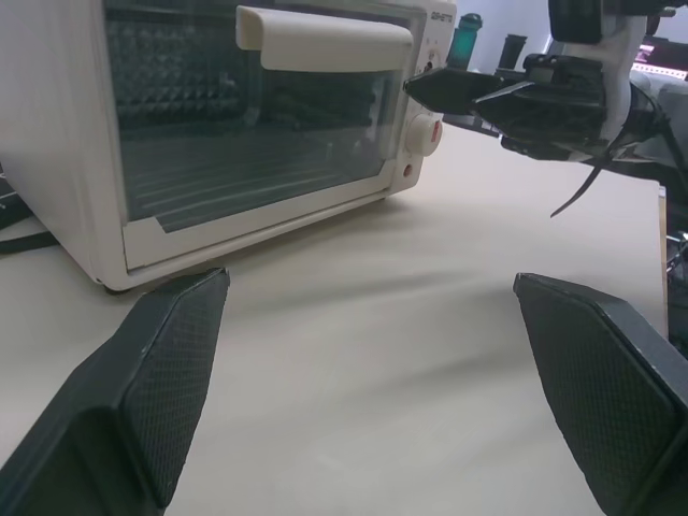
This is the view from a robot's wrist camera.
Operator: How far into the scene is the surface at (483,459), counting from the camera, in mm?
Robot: 192
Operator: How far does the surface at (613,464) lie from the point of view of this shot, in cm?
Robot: 6.7
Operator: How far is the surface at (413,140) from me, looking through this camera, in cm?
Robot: 37.7
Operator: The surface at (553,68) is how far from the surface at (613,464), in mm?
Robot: 255
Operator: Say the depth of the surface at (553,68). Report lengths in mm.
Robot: 255
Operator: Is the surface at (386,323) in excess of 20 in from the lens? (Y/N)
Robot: N
